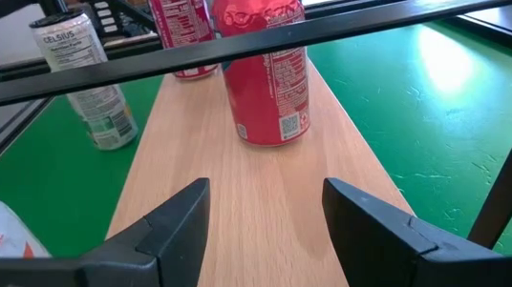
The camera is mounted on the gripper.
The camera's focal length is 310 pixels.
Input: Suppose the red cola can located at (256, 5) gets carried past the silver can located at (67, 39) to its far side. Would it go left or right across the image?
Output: left
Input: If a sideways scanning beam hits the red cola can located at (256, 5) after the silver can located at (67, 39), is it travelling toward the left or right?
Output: right
